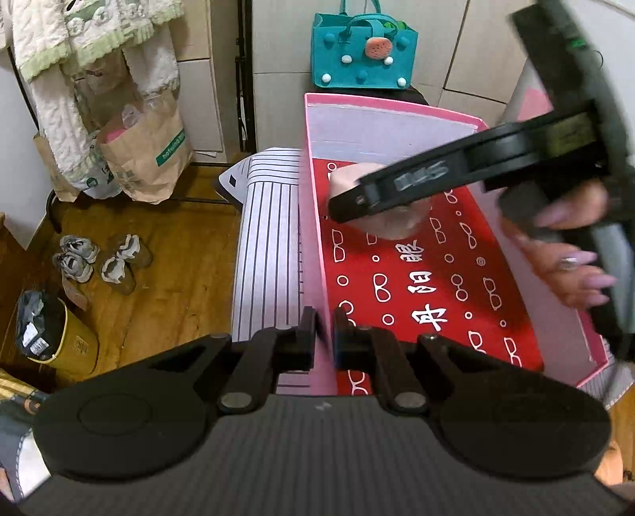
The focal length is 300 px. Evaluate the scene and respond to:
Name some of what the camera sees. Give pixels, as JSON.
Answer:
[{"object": "pink box", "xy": [313, 254]}]

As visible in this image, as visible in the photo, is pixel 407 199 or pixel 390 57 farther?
pixel 390 57

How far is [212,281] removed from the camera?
965 millimetres

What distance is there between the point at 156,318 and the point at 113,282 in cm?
21.5

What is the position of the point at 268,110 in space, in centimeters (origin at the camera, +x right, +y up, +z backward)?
(-19.1, 49.2, -99.2)

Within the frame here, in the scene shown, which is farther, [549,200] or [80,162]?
[80,162]

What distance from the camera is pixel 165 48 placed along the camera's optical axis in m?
0.760

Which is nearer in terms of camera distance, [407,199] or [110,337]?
[407,199]

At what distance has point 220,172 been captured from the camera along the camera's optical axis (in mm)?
1275

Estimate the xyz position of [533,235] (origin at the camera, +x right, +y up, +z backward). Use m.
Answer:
(0.115, 0.005, -0.131)

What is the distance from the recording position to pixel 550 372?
0.179 meters

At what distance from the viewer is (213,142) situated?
1197mm

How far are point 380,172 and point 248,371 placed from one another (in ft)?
0.346

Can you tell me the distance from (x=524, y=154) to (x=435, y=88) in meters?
1.080

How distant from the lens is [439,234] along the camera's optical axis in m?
0.279

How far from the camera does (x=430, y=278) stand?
24.7cm

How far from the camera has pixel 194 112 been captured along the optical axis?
106.6cm

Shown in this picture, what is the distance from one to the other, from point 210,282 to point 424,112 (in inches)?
34.70
